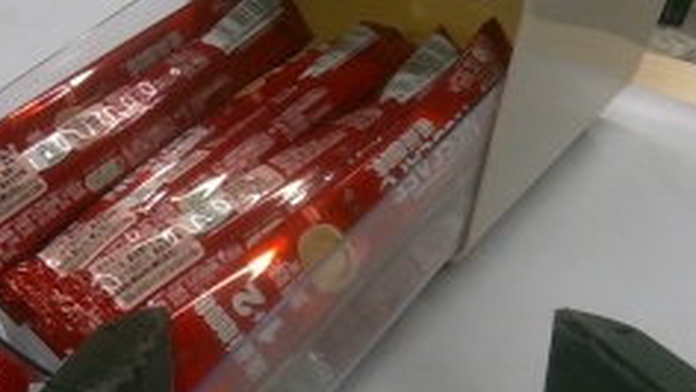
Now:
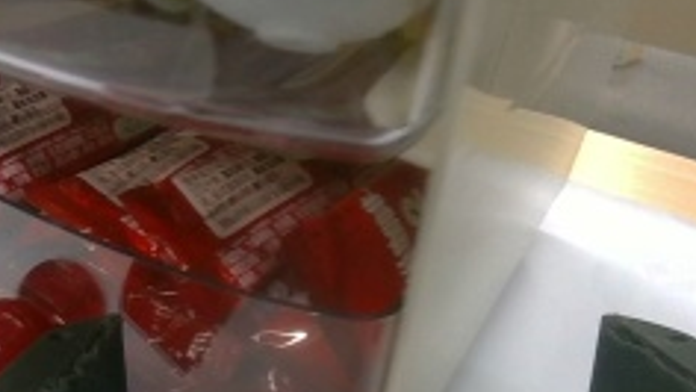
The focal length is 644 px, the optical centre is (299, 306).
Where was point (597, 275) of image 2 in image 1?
[652, 151]
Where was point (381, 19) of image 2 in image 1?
out of view
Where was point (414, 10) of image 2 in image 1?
out of view
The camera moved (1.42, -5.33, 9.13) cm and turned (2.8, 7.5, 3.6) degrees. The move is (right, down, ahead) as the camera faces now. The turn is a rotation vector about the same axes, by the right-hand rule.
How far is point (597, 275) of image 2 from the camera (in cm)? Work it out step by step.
Same point in image 1: (652, 151)
Lens distortion: small
With the camera's turn undone = (652, 151) rotated by (-2.8, -7.5, -3.6) degrees = (538, 174)
Disparity in y = 174 − 275 = -101 px
Pixels from centre = 174 − 306 = -132 px
Depth = (focal length × move down − pixels from centre × move ahead) ÷ disparity = (644 × (-5.33) − (-132) × 9.13) ÷ (-101) = (-3432.52 − (-1205.16)) ÷ (-101) = -2227.36 ÷ (-101) = 22.1 cm
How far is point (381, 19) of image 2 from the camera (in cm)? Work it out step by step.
Same point in image 1: out of view, so can't triangulate
Depth ≈ 6.8 cm
